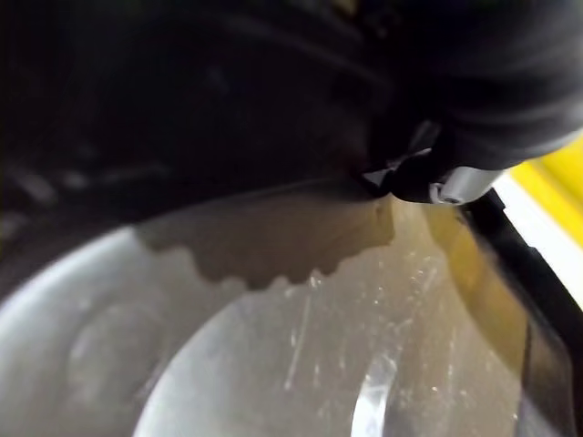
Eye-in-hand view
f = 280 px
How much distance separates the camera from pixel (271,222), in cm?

8.7

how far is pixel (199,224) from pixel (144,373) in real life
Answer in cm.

3.7

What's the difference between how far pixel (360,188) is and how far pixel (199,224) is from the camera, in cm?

3.1

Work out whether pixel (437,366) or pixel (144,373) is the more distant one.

pixel (437,366)

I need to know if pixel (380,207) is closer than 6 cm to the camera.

No.

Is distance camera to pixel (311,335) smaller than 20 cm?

Yes.

